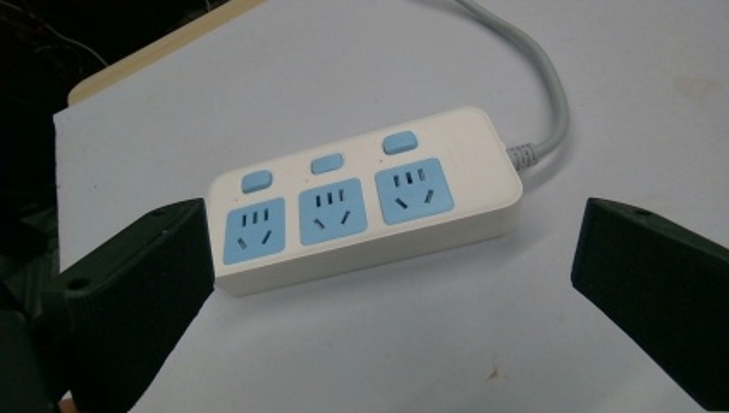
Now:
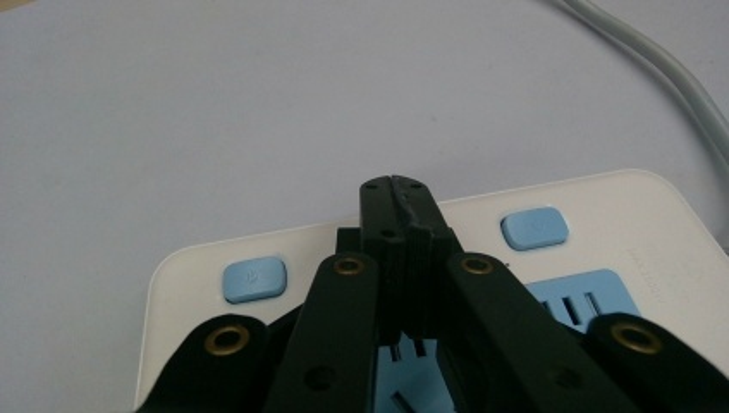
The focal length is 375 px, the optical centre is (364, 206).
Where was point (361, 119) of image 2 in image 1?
[332, 106]
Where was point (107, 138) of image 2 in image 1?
[187, 135]
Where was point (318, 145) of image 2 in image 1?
[306, 124]
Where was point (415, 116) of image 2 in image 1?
[365, 100]
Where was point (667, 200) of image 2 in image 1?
[478, 120]
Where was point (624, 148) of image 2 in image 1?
[496, 102]
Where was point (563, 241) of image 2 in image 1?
[413, 147]
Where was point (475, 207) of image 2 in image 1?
[371, 136]
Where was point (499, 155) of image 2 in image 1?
[414, 116]
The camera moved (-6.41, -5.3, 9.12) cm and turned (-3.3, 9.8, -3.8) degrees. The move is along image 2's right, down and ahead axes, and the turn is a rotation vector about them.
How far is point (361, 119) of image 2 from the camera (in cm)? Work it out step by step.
In image 1: (332, 106)
Lens distortion: small
Corrected for the turn = (332, 106) rotated by (3.3, -9.8, 3.8) degrees = (273, 75)
Disparity in x = 273 − 361 = -88 px
Pixels from centre = 273 − 364 = -91 px
Depth = (focal length × move right − pixels from centre × move ahead) ÷ disparity = (375 × (-6.41) − (-91) × 9.12) ÷ (-88) = (-2403.75 − (-829.92)) ÷ (-88) = -1573.83 ÷ (-88) = 17.9 cm
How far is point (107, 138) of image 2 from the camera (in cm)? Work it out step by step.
In image 1: (187, 135)
Lens distortion: small
Corrected for the turn = (187, 135) rotated by (3.3, -9.8, 3.8) degrees = (104, 88)
Disparity in y = 88 − 138 = -50 px
Pixels from centre = 88 − 206 = -118 px
Depth = (focal length × move down − pixels from centre × move ahead) ÷ disparity = (375 × (-5.3) − (-118) × 9.12) ÷ (-50) = (-1987.5 − (-1076.16)) ÷ (-50) = -911.34 ÷ (-50) = 18.2 cm
